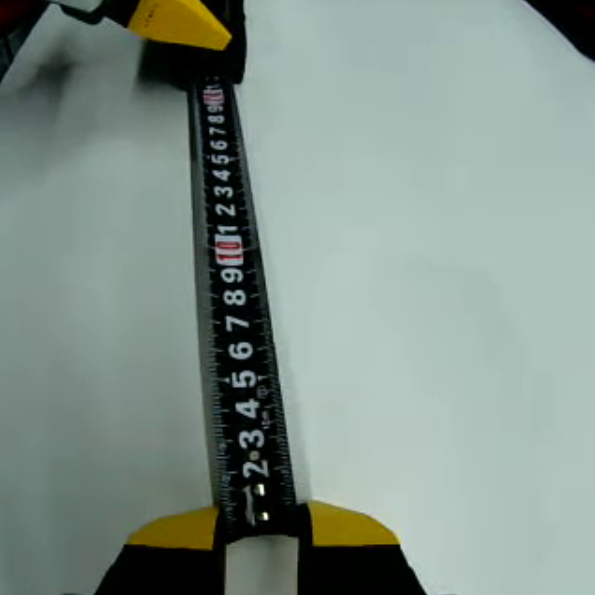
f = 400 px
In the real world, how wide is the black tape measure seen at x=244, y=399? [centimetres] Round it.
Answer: 2 centimeters
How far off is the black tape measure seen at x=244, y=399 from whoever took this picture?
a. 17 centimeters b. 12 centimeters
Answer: b.
